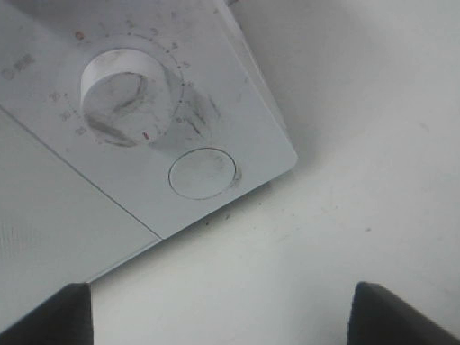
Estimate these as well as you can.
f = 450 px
Measured in the wrist cam image, the round button at x=203, y=171's vertical distance from the end effector's aim line is 0.2 cm up.
